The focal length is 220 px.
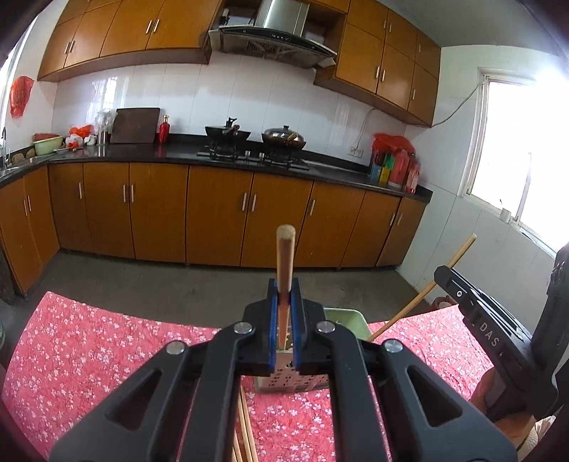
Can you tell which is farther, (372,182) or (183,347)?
(372,182)

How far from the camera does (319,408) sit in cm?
25.2

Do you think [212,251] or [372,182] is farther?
[372,182]

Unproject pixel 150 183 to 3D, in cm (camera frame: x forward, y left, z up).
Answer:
(106.7, 76.7, 27.8)

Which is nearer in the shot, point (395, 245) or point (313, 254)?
point (313, 254)

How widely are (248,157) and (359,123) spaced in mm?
1168

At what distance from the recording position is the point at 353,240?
1.630m

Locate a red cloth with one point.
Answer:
[89,355]

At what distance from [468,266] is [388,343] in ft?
5.986

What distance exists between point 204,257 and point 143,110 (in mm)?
1240

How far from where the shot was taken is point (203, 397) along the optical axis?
0.043m

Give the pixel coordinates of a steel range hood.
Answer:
(274, 32)

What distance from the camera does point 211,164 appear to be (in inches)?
44.25

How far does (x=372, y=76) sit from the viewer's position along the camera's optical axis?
1.246 m

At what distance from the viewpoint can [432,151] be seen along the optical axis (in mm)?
1589

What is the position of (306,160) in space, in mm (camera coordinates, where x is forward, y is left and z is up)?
(1816, -195, 624)

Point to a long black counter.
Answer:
[177, 151]

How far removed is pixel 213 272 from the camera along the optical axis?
4.786ft

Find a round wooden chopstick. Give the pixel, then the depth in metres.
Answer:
(284,269), 0.095 metres

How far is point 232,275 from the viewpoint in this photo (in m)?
1.469

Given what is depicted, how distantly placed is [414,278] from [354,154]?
4.300 ft
